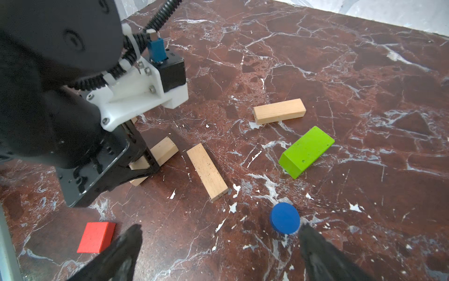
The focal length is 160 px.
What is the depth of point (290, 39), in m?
0.35
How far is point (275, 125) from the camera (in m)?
0.25
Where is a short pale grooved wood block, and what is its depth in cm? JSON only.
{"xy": [164, 149], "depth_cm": 23.4}
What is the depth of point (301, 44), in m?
0.34
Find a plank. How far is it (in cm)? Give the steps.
Pixel: (212, 180)
Edge pixels: (192, 148), (221, 196)
Span in pixels = √((221 - 192)² + (196 - 148)²) = 56 px
True span ≈ 7.7 cm
Distance from the camera = focal length · true span / span in pixels = 160 · 7.7 / 56 = 22.0 cm
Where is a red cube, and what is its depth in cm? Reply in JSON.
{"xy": [99, 231], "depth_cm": 19.2}
